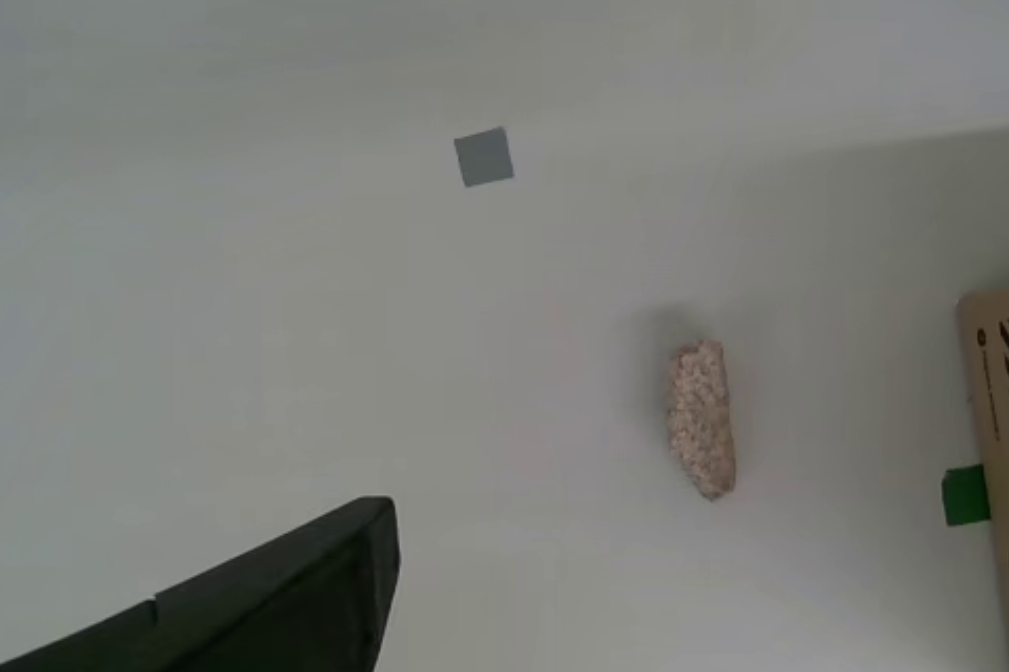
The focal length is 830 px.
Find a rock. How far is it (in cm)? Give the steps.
Location: (701, 400)
Endpoints: (691, 344), (707, 499)
Apparent span = sqrt((707 - 691)**2 + (499 - 344)**2) = 156 px
True span ~ 6.7 cm
Depth = focal length * true span / apparent span = 830 * 6.7 / 156 = 35.6 cm
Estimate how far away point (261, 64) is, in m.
0.369
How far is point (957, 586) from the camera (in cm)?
36.2
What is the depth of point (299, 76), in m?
0.369
